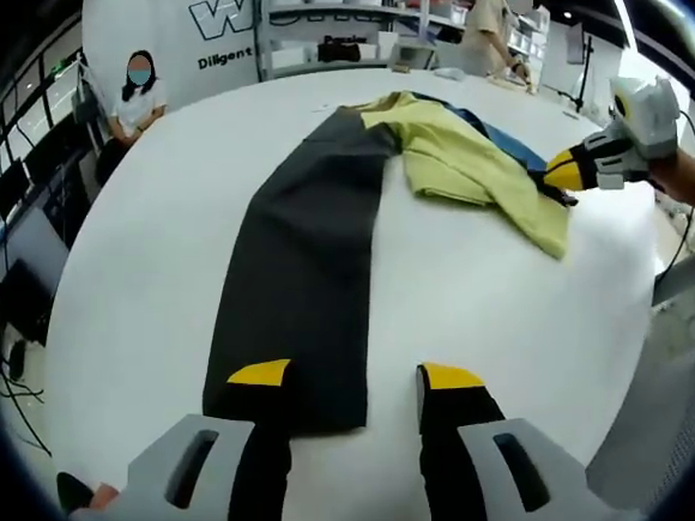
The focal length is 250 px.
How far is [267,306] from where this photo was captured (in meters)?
0.15

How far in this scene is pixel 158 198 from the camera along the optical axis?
0.814ft

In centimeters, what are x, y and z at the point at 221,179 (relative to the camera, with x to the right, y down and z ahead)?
(-14.8, -9.3, 25.9)

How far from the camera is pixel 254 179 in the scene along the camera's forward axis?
25.1cm

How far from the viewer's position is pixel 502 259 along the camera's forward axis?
16.9 centimetres

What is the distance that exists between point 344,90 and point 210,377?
653 millimetres

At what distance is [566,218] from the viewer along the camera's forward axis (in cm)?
19.4

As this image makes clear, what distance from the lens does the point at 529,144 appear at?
0.34m

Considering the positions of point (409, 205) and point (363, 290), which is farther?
point (409, 205)

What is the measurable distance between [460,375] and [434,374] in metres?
0.01

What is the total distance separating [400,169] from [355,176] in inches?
2.37

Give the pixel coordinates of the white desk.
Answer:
(127, 278)

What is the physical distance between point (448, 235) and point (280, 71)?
2032 millimetres

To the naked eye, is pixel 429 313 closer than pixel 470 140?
Yes

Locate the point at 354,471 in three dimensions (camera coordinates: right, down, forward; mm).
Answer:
(1, 99, 89)

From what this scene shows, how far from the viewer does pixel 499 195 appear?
195mm

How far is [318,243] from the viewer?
0.595 feet

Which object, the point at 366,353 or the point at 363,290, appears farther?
the point at 363,290
